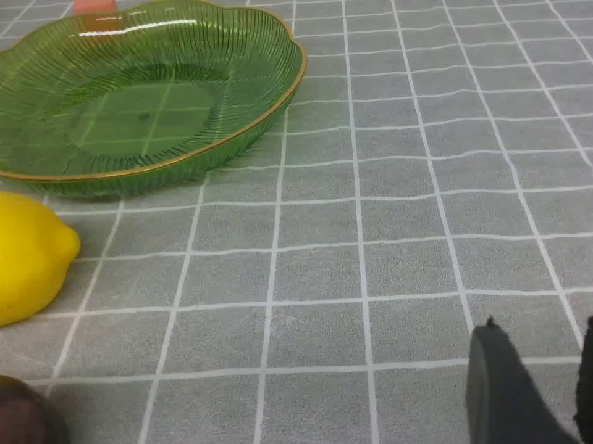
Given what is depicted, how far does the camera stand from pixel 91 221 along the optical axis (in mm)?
338

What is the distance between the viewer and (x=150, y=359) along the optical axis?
10.33 inches

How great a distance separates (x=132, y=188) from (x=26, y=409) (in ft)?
0.522

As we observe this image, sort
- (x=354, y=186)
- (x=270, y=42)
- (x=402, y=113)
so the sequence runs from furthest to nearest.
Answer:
(x=270, y=42), (x=402, y=113), (x=354, y=186)

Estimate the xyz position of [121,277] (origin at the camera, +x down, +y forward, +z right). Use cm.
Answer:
(2.9, 30.2, -9.3)

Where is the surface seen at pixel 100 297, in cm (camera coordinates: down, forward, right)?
(3.9, 29.4, -10.0)

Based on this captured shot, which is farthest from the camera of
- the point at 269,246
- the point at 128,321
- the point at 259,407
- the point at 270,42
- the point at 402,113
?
the point at 270,42

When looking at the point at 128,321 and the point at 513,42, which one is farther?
the point at 513,42

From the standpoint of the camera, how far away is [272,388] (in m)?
0.245

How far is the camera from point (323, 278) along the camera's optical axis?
0.288 meters

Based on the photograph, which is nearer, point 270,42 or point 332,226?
point 332,226

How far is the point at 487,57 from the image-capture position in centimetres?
44.7

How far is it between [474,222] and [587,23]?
28.4 cm

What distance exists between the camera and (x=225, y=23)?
1.525ft

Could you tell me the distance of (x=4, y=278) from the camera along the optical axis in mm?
267

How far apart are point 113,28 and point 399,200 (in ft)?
0.975

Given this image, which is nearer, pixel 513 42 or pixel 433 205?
pixel 433 205

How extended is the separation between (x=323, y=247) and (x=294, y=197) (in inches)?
1.86

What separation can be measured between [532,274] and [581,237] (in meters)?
0.041

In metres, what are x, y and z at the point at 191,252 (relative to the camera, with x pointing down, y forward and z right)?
(0.017, 0.311, -0.057)

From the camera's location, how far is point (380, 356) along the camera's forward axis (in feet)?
0.825

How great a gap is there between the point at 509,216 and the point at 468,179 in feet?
0.125

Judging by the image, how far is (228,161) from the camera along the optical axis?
0.370 metres
